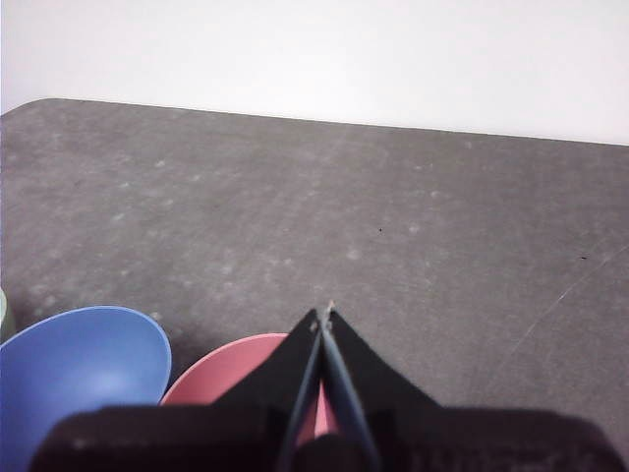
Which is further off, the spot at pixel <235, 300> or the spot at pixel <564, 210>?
The spot at pixel <564, 210>
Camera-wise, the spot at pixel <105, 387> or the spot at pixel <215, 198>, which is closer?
The spot at pixel <105, 387>
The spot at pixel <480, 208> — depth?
57.5cm
